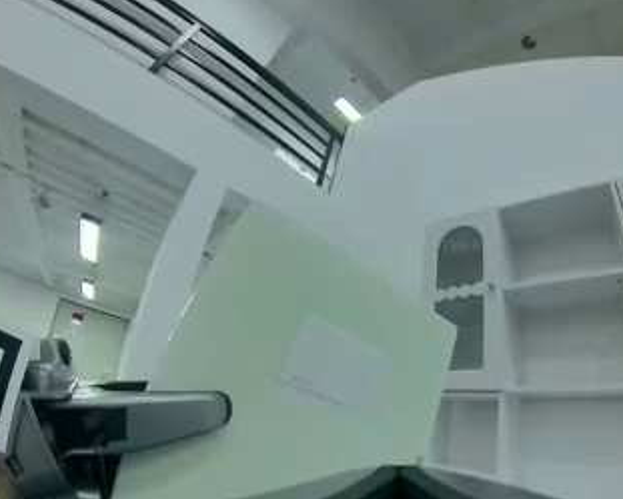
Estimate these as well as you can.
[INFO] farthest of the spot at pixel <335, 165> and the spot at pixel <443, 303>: The spot at pixel <335, 165>.
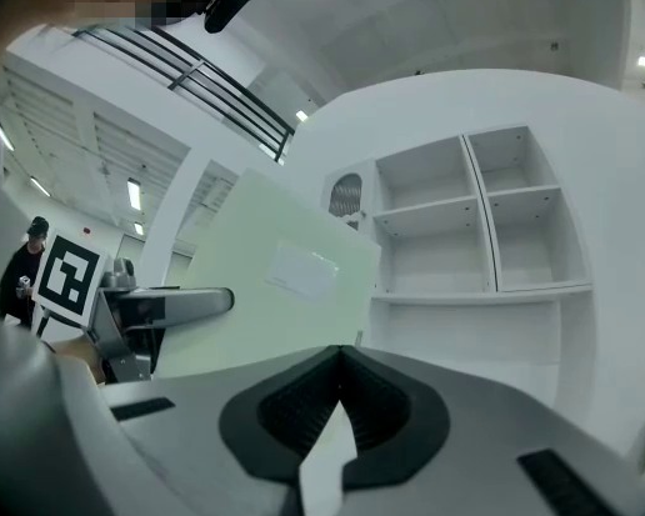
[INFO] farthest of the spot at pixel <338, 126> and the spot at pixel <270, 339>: The spot at pixel <338, 126>.
